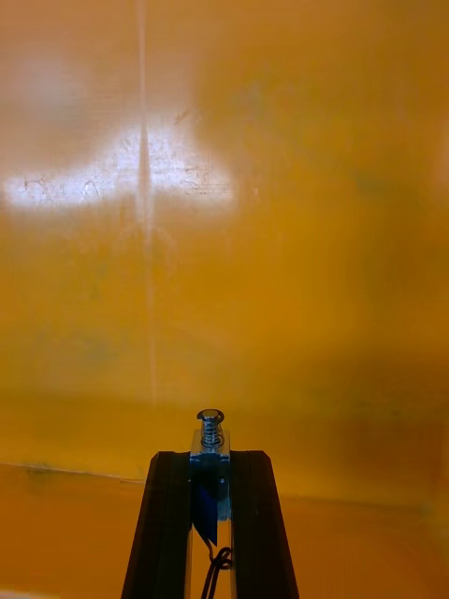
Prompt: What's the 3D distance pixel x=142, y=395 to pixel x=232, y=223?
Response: 0.105 meters.

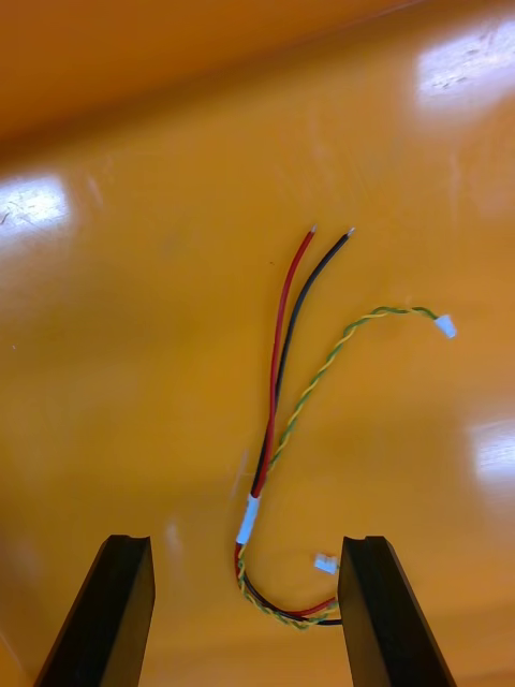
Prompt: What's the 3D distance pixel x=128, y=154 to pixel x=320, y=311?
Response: 0.079 meters.

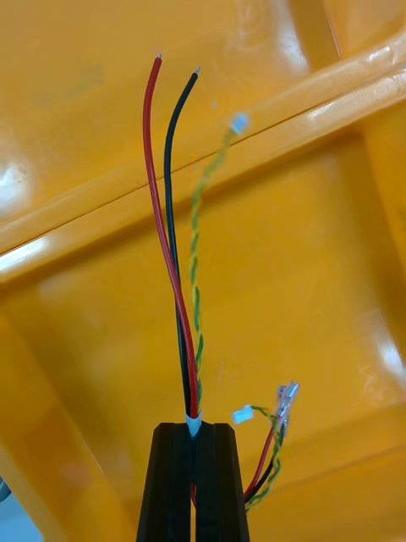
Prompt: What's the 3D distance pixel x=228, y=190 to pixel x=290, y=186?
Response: 0.045 meters.

